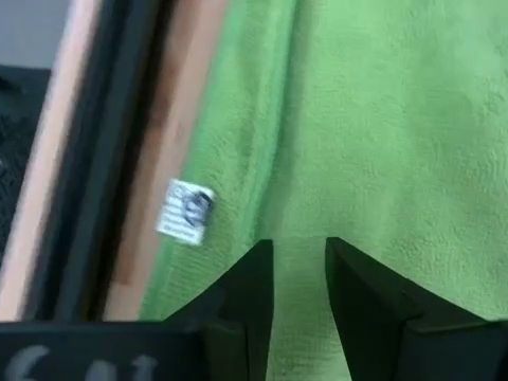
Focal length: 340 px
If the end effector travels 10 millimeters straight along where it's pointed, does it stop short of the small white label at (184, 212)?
Yep.
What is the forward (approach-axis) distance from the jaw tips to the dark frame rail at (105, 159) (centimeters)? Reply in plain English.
The fingertips would draw even with the dark frame rail at (105, 159) after a forward move of 2.5 centimeters.
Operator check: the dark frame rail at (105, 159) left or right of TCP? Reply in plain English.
Compared with the jaws, the dark frame rail at (105, 159) is off to the left.
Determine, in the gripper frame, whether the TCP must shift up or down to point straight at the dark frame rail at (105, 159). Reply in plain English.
In the gripper's frame, the vertical direction toward the dark frame rail at (105, 159) is up.
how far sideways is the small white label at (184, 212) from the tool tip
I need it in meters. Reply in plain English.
The left/right displacement of the small white label at (184, 212) relative to the tool tip is 0.040 meters left.
